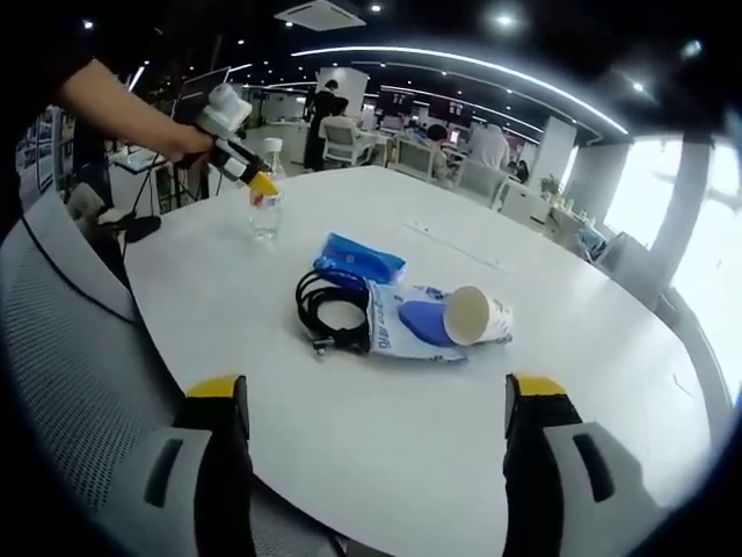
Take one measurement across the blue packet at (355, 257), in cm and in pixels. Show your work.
Physical span ~ 13.0 cm
Edge pixels: (322, 250), (402, 269)
Span in the image = sqrt((402 - 322)**2 + (269 - 250)**2) = 82 px
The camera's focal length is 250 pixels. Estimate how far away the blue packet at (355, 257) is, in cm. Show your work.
Depth = focal length * physical span / span in the image = 250 * 13.0 / 82 = 39.6 cm
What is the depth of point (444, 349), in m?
0.28
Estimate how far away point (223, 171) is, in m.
0.29
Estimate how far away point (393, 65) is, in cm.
411.6
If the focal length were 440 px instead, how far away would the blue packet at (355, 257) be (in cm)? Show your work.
Depth = focal length * physical span / span in the image = 440 * 13.0 / 82 = 69.8 cm
